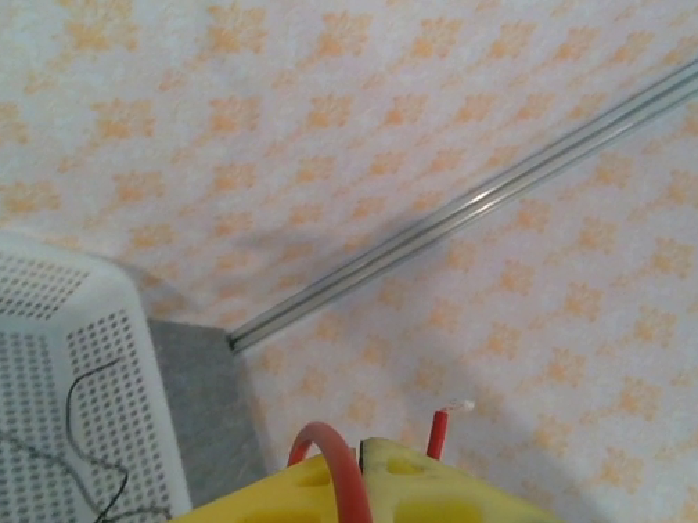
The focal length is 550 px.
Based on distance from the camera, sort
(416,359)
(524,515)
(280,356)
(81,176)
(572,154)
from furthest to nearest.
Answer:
(280,356) → (416,359) → (572,154) → (81,176) → (524,515)

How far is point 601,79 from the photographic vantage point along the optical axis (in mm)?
666

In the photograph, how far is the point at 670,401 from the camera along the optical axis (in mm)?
666

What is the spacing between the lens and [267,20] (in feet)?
1.370

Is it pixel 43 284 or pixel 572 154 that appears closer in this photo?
pixel 43 284

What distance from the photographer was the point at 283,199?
2.134ft

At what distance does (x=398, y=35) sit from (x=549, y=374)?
0.496 metres

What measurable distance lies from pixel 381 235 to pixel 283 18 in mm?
453

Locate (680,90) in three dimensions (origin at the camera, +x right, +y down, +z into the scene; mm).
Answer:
(440, -227, 710)

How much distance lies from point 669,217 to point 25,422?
31.31 inches

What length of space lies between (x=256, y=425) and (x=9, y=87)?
0.681 m

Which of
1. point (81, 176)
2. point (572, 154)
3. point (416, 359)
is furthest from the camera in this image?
point (416, 359)

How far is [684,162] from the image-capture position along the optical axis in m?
0.711

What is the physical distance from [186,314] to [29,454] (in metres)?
0.325

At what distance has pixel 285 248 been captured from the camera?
763 mm

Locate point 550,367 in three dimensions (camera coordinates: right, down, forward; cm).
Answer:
(27.7, 14.5, 73.9)

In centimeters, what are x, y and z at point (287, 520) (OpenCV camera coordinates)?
(-0.8, 3.5, 7.2)

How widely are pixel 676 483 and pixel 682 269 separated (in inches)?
10.49

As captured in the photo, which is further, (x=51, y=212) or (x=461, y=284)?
(x=461, y=284)

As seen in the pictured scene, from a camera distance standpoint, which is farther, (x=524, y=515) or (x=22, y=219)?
(x=22, y=219)

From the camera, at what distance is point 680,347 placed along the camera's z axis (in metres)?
0.673

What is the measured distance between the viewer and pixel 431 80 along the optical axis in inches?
21.72

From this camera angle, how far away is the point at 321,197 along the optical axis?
2.215 ft
